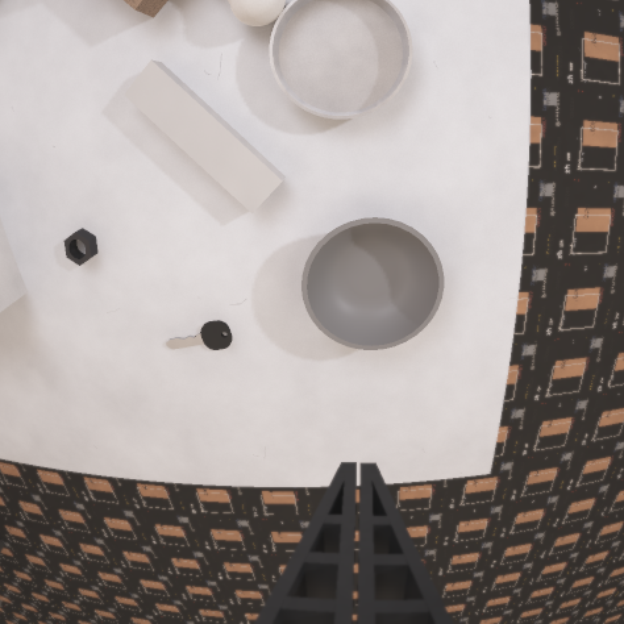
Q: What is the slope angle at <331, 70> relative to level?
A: Around 0 degrees
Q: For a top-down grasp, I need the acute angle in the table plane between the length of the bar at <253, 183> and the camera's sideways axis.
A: Around 43 degrees
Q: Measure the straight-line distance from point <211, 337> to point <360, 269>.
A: Around 10.5 cm
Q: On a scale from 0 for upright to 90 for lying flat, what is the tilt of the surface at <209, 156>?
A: Around 90 degrees
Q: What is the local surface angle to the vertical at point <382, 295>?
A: Around 88 degrees
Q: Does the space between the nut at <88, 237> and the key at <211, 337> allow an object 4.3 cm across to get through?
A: Yes
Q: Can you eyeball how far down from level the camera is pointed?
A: Around 65 degrees
